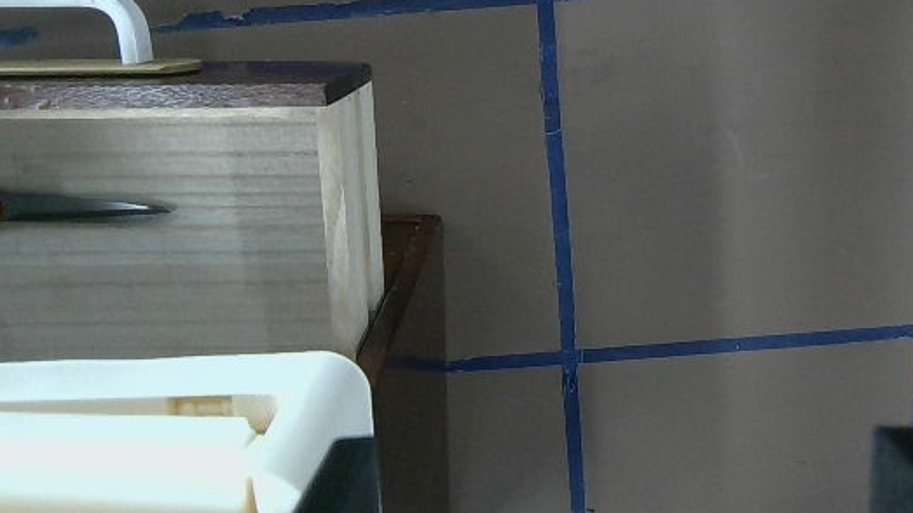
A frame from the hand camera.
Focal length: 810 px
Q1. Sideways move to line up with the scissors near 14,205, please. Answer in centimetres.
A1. 26.7cm to the left

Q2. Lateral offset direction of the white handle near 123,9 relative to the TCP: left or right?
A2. Left

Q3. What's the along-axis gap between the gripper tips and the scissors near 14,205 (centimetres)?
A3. 21.9cm

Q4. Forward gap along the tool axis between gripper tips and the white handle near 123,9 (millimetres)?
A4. 173mm

